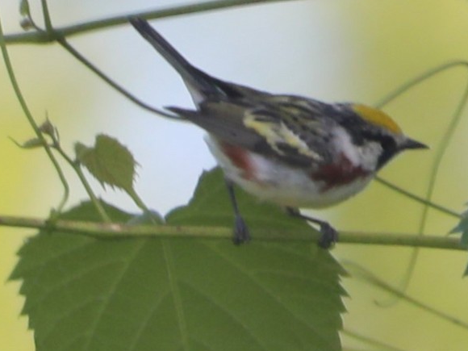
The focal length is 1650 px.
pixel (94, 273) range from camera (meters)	0.512
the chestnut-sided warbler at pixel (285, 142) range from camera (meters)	0.658
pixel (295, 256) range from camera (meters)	0.517
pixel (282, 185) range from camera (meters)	0.643
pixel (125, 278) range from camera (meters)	0.514
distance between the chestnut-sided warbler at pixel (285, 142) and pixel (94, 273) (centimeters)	16.1
